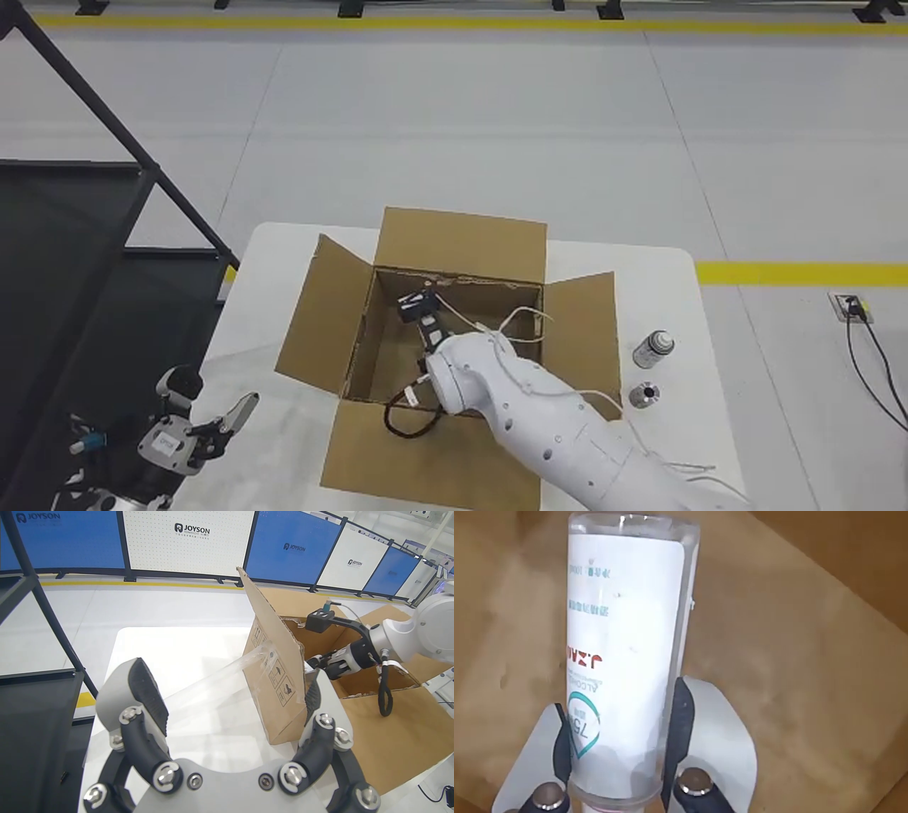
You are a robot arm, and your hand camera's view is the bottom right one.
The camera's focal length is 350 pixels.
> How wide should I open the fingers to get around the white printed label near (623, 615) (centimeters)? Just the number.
3.2
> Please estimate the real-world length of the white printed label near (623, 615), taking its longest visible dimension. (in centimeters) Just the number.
7.7
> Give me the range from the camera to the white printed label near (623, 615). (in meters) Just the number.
0.093
